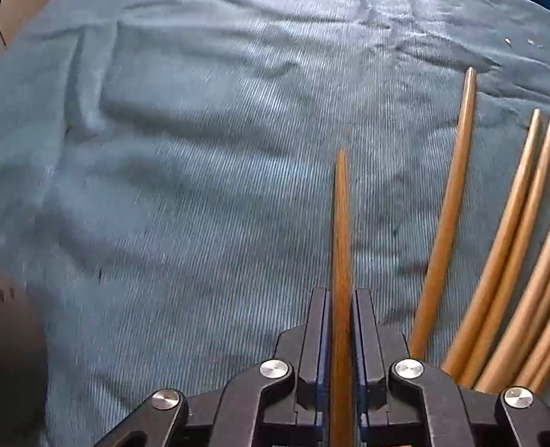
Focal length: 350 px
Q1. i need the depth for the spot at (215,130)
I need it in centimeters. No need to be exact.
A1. 16

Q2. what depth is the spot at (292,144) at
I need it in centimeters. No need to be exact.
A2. 16

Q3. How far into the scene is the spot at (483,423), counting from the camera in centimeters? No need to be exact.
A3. 6

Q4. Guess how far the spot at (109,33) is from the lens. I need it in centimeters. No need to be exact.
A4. 20

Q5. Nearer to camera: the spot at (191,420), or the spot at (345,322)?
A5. spot at (191,420)

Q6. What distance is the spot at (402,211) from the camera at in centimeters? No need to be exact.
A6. 15

